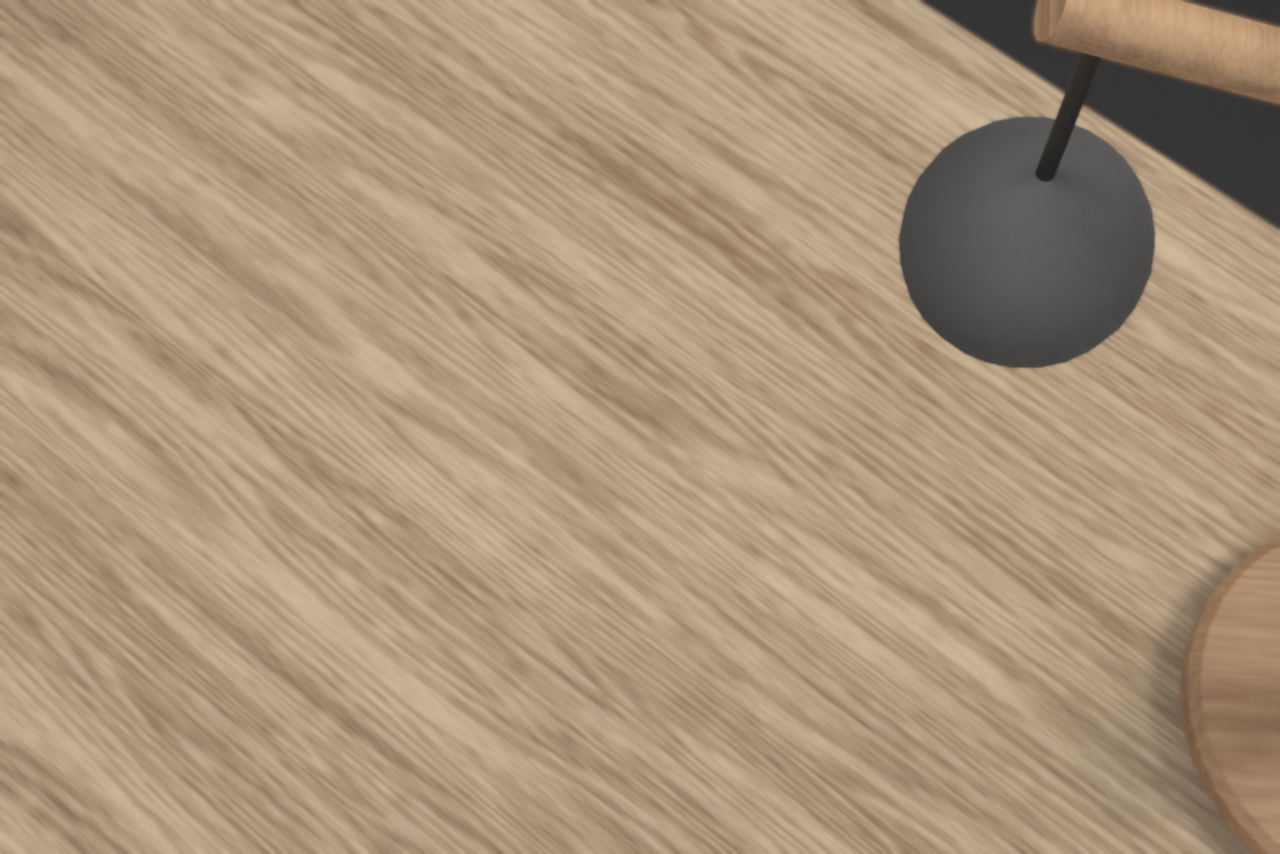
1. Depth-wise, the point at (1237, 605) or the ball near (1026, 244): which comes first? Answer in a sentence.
The ball near (1026, 244) sits closer.
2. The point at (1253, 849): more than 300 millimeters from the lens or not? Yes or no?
yes
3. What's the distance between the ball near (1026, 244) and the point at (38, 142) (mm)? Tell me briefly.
approx 430 millimeters
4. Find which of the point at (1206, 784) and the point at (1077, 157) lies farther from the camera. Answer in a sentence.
The farther one is the point at (1206, 784).
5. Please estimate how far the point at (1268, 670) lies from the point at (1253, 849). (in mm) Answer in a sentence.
I'd say 52 millimeters.
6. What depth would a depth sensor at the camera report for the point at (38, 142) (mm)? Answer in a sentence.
That's 621 millimeters.
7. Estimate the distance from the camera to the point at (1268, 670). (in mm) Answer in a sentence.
It's roughly 532 millimeters from the lens.
